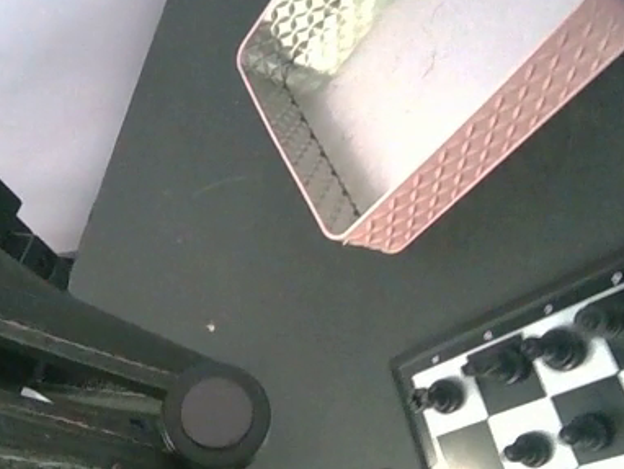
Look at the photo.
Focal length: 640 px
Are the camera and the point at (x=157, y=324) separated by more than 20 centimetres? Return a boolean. True
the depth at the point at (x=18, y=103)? Close to 64.5 centimetres.
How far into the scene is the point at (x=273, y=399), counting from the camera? Approximately 43.3 centimetres.
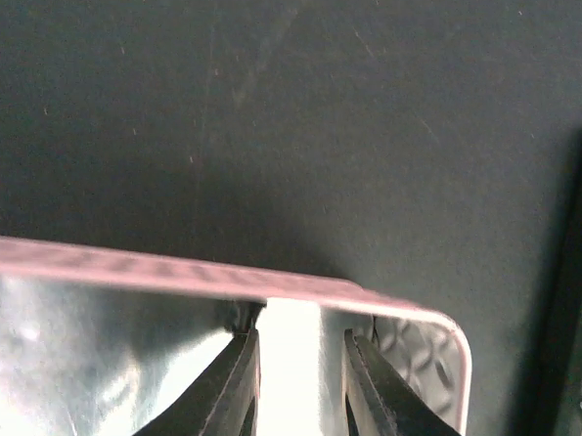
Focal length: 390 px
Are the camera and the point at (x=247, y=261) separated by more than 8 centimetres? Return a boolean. True
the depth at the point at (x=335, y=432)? Close to 13.1 centimetres.
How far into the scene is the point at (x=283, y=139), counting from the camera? Approximately 12.9 centimetres.
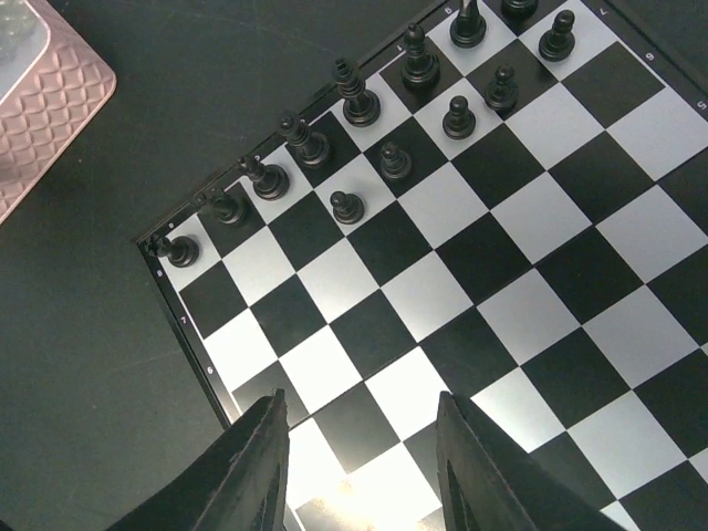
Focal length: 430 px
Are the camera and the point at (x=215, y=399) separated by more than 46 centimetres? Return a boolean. False
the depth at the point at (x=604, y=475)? Close to 17.5 centimetres.
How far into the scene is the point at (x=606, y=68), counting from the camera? Approximately 19.9 centimetres.
